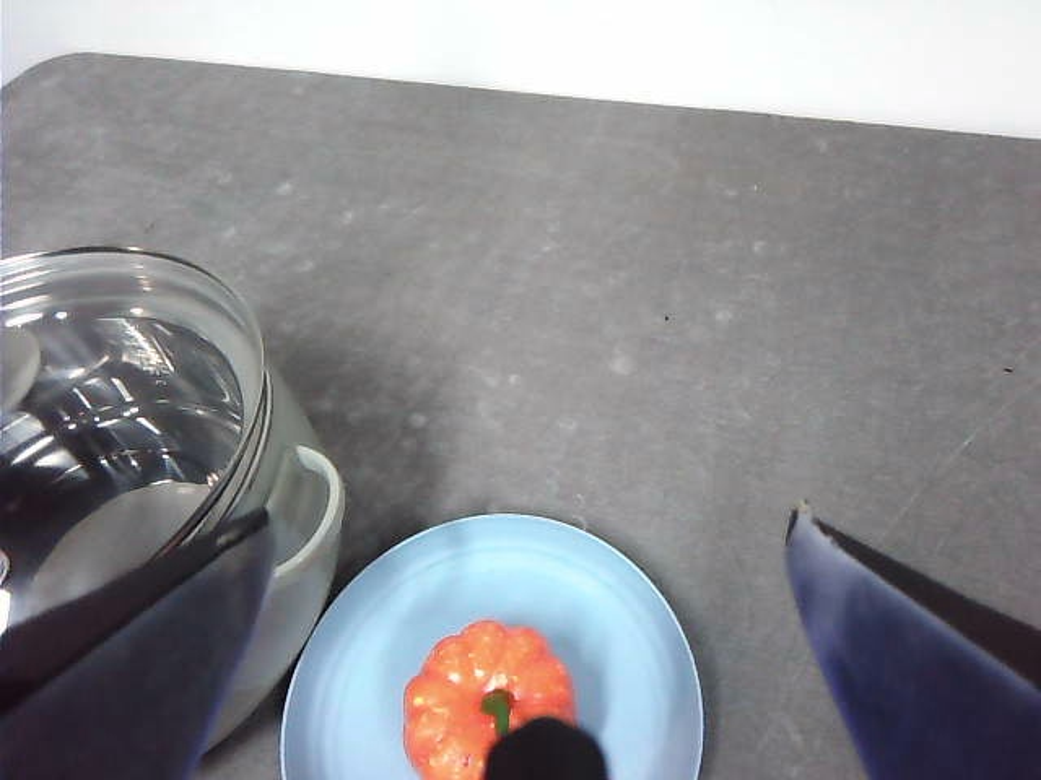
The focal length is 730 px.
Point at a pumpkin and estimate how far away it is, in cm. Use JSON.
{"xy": [474, 691], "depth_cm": 32.2}
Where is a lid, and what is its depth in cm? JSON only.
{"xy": [114, 392], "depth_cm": 41.9}
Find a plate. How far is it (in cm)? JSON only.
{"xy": [618, 636], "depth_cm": 38.6}
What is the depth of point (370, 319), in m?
0.555
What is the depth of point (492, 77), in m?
0.756
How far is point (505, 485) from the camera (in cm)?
45.4
